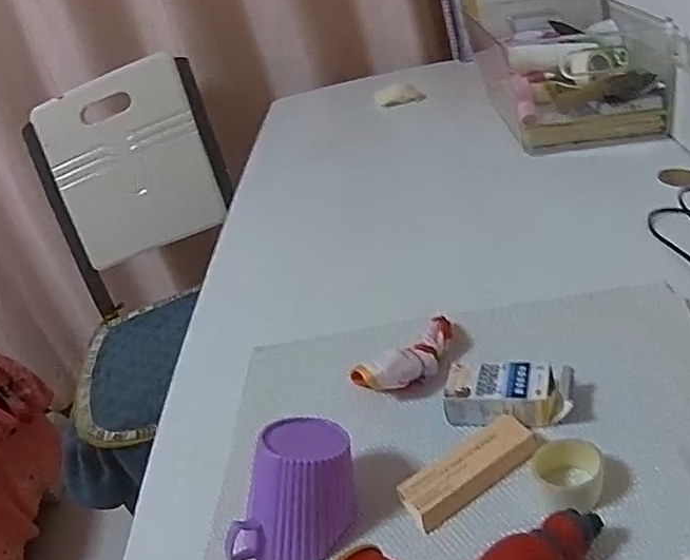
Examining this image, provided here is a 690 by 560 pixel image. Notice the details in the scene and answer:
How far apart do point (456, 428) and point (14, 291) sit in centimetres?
157.5

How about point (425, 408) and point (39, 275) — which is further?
point (39, 275)

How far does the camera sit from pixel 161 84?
1.214 m

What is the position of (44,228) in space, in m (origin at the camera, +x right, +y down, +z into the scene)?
(-0.763, -0.165, 1.549)

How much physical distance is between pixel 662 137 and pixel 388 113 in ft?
1.440

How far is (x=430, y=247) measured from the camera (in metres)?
0.631

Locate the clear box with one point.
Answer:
(576, 71)

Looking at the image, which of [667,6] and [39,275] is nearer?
[667,6]

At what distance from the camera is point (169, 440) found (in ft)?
1.603

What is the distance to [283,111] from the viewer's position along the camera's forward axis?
1.221m

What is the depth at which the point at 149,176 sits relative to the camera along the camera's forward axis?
1277 mm

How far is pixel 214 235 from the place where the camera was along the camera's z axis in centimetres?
151.7

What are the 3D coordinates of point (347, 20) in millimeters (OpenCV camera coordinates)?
(-1, -559, 1313)

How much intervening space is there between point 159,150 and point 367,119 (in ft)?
1.500

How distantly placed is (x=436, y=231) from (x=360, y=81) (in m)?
0.721

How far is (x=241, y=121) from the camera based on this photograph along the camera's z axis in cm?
143.2

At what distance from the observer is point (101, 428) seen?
103.2 centimetres

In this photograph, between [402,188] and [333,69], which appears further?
[333,69]
